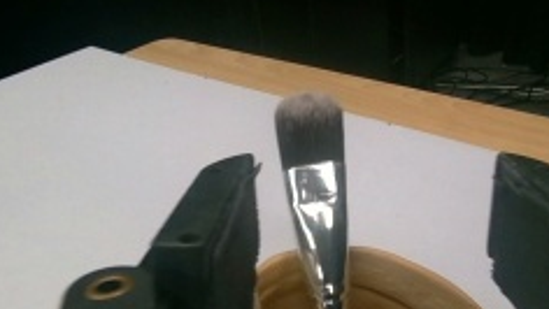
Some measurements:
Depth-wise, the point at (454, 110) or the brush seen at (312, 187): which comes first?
the brush seen at (312, 187)

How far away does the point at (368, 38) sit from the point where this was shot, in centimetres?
153 cm

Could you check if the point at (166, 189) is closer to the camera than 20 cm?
no

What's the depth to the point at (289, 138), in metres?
0.15 m

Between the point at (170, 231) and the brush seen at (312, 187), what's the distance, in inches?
3 in

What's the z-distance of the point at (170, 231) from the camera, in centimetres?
7 cm

